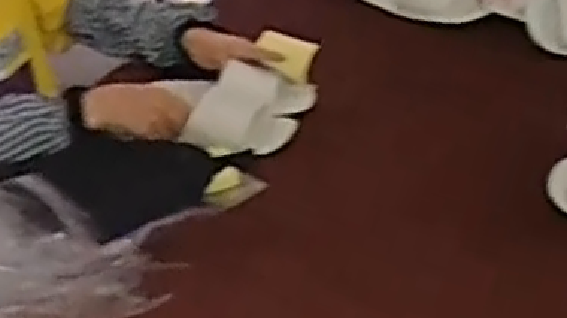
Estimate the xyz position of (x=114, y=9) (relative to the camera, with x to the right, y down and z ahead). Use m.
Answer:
(-0.255, -0.226, 1.500)

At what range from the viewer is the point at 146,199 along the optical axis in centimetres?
118.8

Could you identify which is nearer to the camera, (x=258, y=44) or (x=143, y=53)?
(x=258, y=44)

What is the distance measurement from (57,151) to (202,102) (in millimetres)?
188

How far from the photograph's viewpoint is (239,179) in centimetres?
116.0

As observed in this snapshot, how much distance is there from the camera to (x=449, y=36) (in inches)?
57.59

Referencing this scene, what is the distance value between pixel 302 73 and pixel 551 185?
377 mm

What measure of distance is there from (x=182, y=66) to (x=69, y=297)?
19.26 inches

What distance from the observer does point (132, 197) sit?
1189mm

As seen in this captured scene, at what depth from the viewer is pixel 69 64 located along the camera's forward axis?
5.026 feet

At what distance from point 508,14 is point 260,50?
0.435 meters

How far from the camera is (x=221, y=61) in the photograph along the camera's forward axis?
4.313ft

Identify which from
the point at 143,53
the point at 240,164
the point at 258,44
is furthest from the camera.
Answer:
the point at 143,53

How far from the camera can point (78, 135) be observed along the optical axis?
1.170 meters

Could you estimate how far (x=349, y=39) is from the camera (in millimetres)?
1400

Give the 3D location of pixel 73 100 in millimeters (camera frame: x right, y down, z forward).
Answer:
(-253, -71, 1211)

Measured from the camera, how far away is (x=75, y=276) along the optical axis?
0.930 meters

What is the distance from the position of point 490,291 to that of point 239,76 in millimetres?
461

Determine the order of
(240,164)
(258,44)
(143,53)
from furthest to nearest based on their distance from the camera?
(143,53) > (258,44) > (240,164)

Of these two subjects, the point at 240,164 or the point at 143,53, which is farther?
the point at 143,53

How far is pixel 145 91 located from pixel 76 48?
328 millimetres

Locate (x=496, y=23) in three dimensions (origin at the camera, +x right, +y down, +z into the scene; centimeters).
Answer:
(32.9, -21.0, 149.3)
